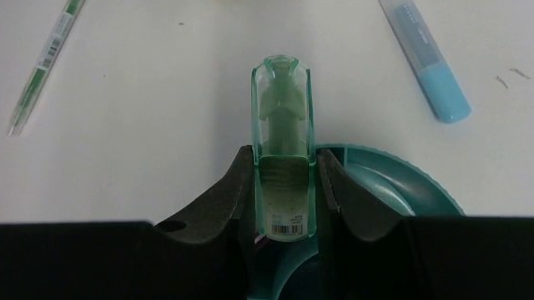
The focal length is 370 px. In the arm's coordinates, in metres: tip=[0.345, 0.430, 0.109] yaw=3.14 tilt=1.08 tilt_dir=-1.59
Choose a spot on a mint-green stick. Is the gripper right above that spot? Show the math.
Mint-green stick: pixel (41, 71)
Spot straight below the gripper: (287, 157)
Offset right in the image ≈ -0.185 m
Offset up in the image ≈ 0.077 m
Image right, in the arm's axes = (cos(yaw), sin(yaw)) = (cos(3.14), sin(3.14)) = (-1.000, 0.002)
Image up, in the arm's axes = (-sin(yaw), cos(yaw)) = (-0.002, -1.000)
Move = offset right * image right + offset up * image up = -0.185 * (-1.000, 0.002) + 0.077 * (-0.002, -1.000) = (0.185, -0.077) m
New position = tip + move = (0.345, 0.430) + (0.185, -0.077) = (0.530, 0.353) m
Distance to move = sqrt(0.185^2 + (-0.077)^2) = 0.200 m
Lined up (within 0.02 m)? 0.200 >= 0.02, so no
